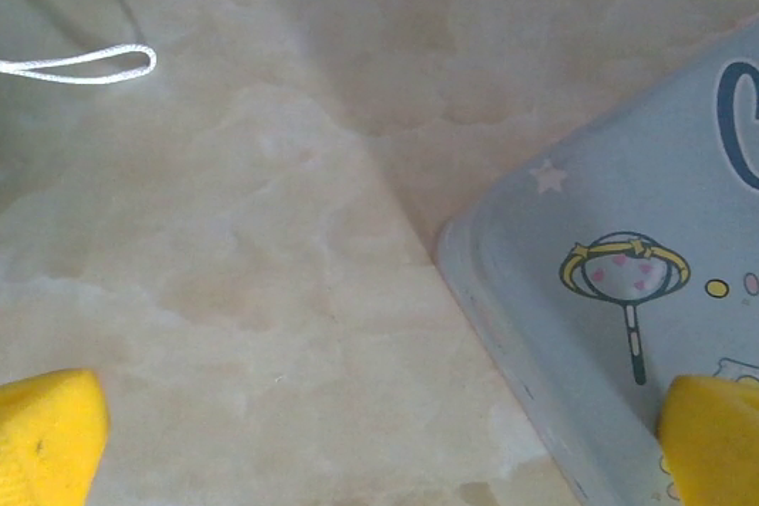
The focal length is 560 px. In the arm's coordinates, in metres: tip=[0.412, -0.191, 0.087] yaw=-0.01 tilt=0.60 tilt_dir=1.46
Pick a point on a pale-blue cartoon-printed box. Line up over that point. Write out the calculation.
Pale-blue cartoon-printed box: pixel (663, 248)
Where the gripper would land: (366, 349)
Offset right in the picture ≈ 0.058 m
Offset up in the picture ≈ 0.027 m
Picture right, in the arm's axes = (cos(yaw), sin(yaw)) = (cos(-0.01), sin(-0.01)) = (1.000, -0.010)
Picture up, in the arm's axes = (-sin(yaw), cos(yaw)) = (0.010, 1.000)
Move = offset right × picture right + offset up × picture up = 0.058 × (1.000, -0.010) + 0.027 × (0.010, 1.000) = (0.058, 0.026) m
Target = tip + move = (0.412, -0.191) + (0.058, 0.026) = (0.470, -0.165) m
Distance to move = √(0.058² + 0.026²) = 0.064 m
Lined up already (within 0.02 m)? 0.064 ≥ 0.02, so no
